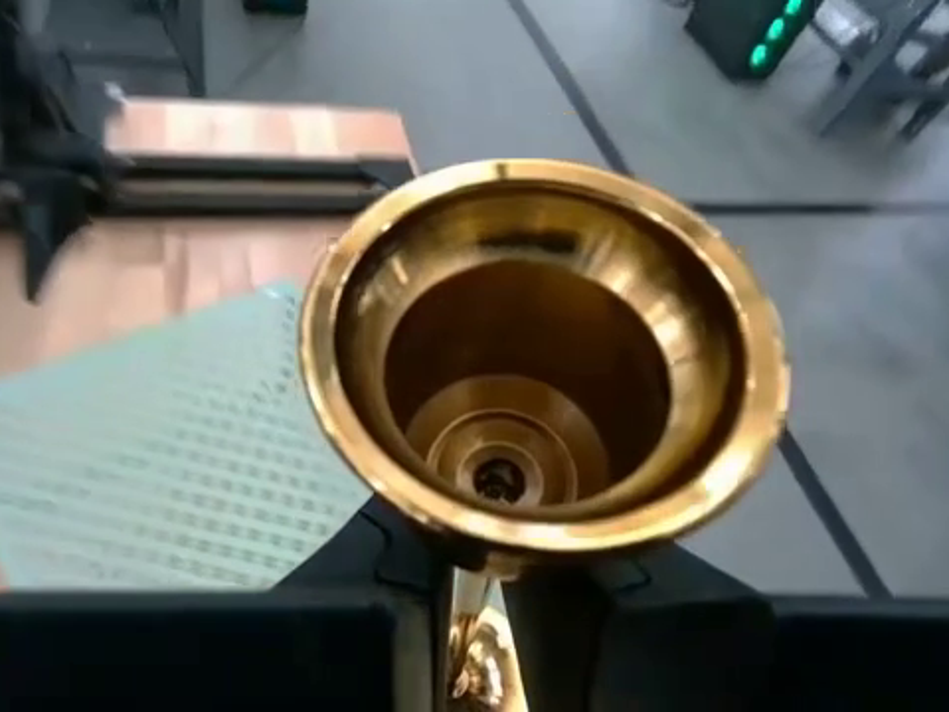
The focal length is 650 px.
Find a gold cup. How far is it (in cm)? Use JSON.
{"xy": [546, 372], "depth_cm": 9.8}
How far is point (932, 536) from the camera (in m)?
1.68
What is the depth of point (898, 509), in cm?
170.4
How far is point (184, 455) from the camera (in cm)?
46.4
